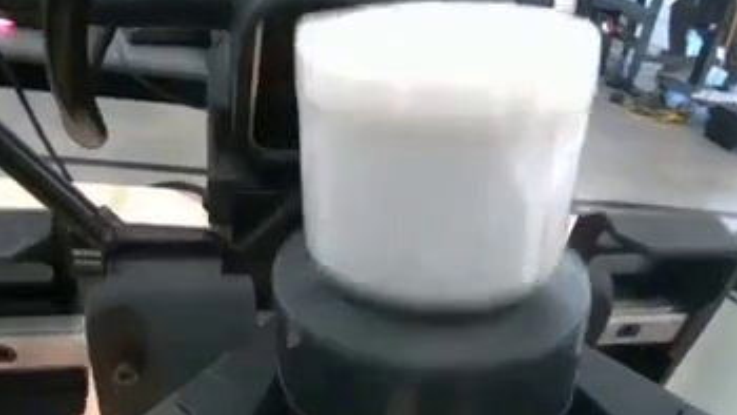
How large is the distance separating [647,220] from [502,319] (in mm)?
96

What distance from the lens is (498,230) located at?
0.070m

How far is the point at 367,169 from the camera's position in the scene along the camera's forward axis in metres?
0.069

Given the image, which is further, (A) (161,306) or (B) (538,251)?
(A) (161,306)

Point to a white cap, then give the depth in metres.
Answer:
(443, 129), 0.065 metres

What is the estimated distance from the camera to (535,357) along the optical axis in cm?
7.0

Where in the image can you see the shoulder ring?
(430, 333)

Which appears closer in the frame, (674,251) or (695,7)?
(674,251)

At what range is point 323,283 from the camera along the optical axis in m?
0.077

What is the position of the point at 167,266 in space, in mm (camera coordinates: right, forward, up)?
(-39, 130, -11)

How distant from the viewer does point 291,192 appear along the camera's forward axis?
0.143m

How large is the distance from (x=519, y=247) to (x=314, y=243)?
0.023 m

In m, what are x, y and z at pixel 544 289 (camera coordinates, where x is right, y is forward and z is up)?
(0.020, 0.077, -0.009)

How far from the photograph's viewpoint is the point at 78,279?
0.137 meters

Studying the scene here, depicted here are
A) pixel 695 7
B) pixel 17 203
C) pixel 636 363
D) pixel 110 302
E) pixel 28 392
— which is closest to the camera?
pixel 110 302

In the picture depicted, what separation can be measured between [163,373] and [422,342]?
0.071 metres

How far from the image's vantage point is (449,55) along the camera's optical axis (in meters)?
0.065

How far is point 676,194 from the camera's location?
10.804 ft

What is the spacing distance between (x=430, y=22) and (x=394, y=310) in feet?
0.101
